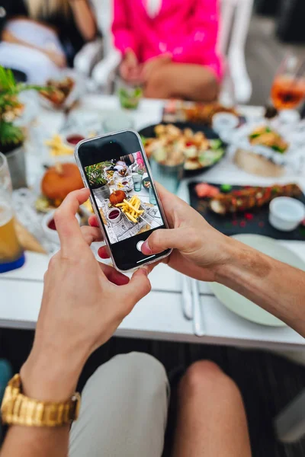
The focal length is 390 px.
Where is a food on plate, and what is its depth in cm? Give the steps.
Location: (251, 198)
Edges: (210, 206), (299, 188)
Size in the image = √((299 − 210)² + (206 − 188)²) = 91 px
Physical size ≈ 20.8 cm
Depth = focal length × physical size / size in the image = 390 × 20.8 / 91 = 89.1 cm
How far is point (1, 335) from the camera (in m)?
1.100
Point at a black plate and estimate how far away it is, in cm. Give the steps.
Location: (195, 129)
Edges: (141, 129), (225, 154)
Size in the image = √((225 − 141)² + (154 − 129)²) = 88 px
Physical size ≈ 24.3 cm
Depth = focal length × physical size / size in the image = 390 × 24.3 / 88 = 107.7 cm
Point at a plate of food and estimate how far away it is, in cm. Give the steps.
Location: (184, 145)
Edges: (142, 138), (224, 153)
Size in the image = √((224 − 142)² + (153 − 138)²) = 83 px
Physical size ≈ 21.8 cm
Depth = focal length × physical size / size in the image = 390 × 21.8 / 83 = 102.4 cm
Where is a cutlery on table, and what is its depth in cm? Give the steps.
Location: (197, 310)
Edges: (194, 279), (199, 336)
Size in the image = √((199 − 194)² + (336 − 279)²) = 57 px
Physical size ≈ 9.7 cm
Depth = focal length × physical size / size in the image = 390 × 9.7 / 57 = 66.4 cm
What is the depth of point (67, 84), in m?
1.134
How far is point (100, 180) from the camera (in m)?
0.626
